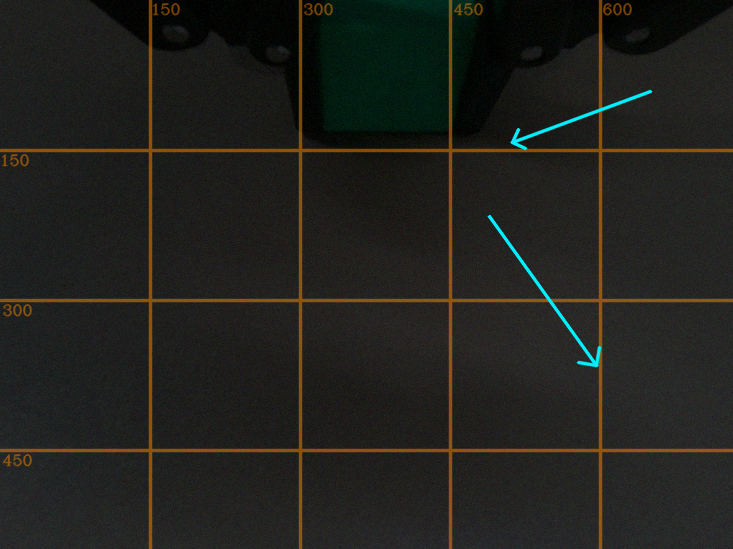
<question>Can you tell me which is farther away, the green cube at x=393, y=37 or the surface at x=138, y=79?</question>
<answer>the surface at x=138, y=79</answer>
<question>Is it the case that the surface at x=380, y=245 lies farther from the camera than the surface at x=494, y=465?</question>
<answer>yes</answer>
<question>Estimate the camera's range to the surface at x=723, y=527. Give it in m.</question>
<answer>about 0.115 meters</answer>
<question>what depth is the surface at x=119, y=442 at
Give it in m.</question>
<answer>about 0.117 meters</answer>
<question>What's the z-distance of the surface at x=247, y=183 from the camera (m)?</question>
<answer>about 0.146 meters</answer>
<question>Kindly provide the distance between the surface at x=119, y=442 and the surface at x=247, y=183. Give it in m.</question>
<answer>about 0.068 meters</answer>
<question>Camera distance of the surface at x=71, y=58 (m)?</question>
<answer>about 0.161 meters</answer>
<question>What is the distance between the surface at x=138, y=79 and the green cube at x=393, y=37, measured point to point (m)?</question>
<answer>about 0.076 meters</answer>
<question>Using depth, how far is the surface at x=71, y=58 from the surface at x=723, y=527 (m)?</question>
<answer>about 0.197 meters</answer>
